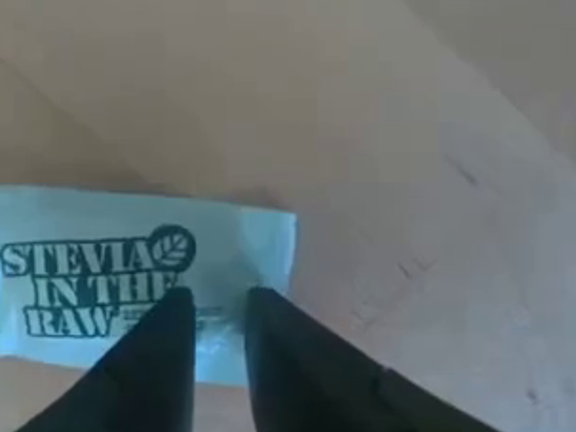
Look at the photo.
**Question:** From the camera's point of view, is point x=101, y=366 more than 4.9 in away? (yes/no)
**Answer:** no

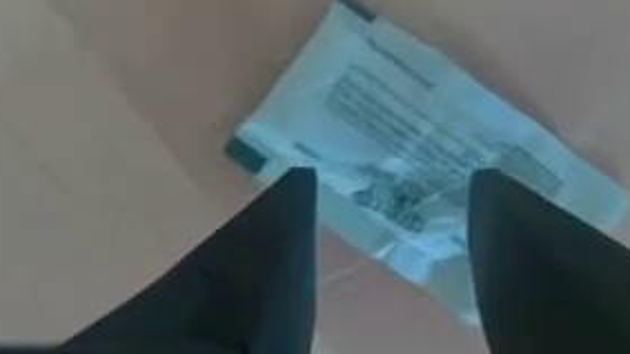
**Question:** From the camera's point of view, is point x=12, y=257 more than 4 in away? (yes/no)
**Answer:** yes

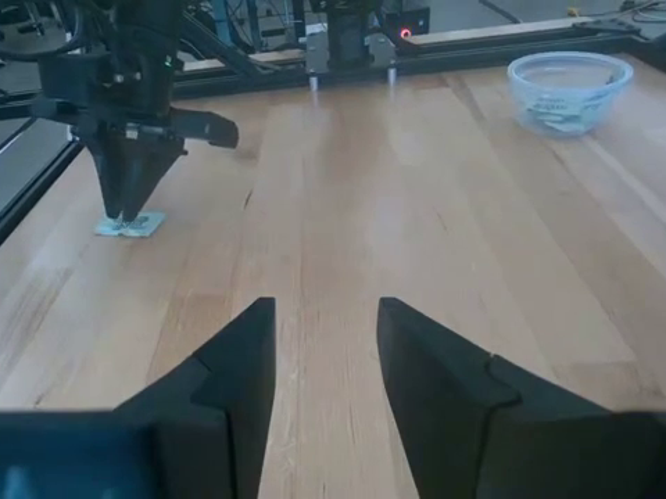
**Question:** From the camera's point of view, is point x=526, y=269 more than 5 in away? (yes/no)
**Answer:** yes

